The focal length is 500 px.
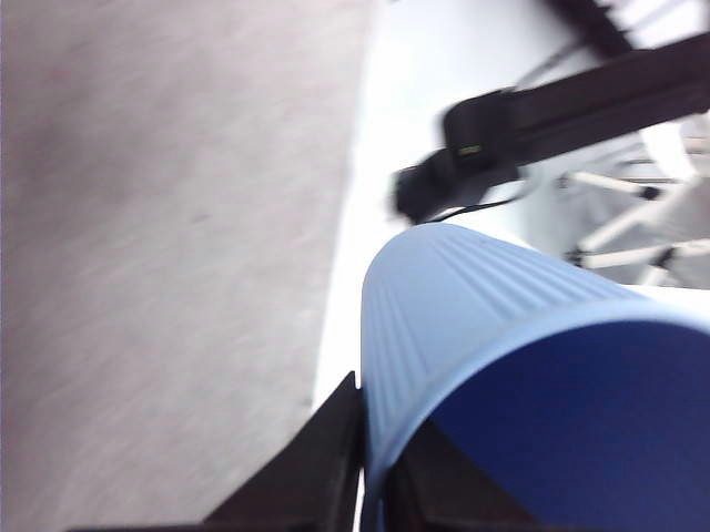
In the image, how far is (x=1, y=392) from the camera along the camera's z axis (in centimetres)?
27.1

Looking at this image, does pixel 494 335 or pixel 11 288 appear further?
pixel 11 288

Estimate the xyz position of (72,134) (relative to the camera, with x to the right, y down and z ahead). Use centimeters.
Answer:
(-20.4, -9.0, 34.9)

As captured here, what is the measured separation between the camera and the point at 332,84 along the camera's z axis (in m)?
0.553

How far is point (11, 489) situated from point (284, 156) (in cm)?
31.9

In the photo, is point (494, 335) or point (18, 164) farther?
point (18, 164)

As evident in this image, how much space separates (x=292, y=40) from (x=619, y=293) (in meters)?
0.529

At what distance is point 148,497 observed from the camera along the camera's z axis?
29.7 centimetres

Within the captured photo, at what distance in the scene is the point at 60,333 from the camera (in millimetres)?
300

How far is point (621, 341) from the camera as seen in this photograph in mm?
127

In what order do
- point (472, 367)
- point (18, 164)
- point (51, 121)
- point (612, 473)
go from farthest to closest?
point (51, 121)
point (18, 164)
point (612, 473)
point (472, 367)

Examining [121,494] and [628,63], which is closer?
[121,494]

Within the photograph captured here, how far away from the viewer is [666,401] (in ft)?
0.398

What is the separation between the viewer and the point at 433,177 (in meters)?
0.479

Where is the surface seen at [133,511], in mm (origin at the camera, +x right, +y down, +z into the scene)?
(-135, 141, 289)

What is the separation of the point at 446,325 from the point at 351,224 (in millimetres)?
408

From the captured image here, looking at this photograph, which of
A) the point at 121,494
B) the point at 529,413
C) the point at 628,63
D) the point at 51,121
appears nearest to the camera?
the point at 529,413

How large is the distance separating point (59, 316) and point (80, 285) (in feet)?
0.076

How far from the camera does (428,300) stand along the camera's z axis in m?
0.104

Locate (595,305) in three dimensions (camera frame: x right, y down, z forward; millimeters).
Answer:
(34, 6, 76)

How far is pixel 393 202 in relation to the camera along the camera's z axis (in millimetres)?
540

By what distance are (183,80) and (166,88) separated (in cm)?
2.0

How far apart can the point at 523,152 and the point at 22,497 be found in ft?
1.362
